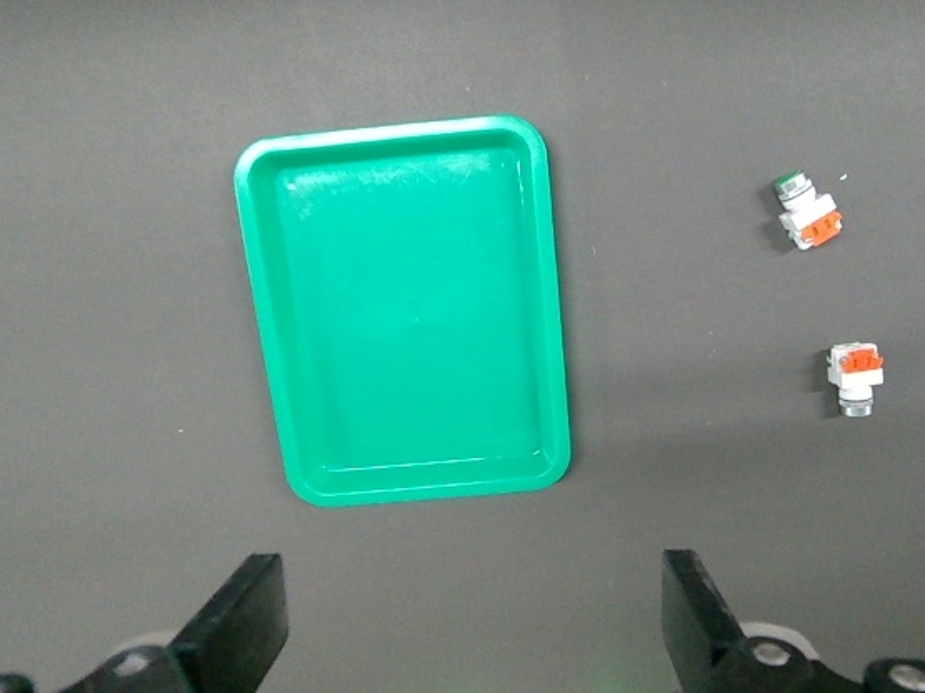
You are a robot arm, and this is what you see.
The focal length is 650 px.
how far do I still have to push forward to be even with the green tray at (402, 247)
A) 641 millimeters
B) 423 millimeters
B
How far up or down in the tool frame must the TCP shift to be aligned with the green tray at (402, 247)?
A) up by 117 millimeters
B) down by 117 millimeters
A
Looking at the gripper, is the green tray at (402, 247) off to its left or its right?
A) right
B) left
B
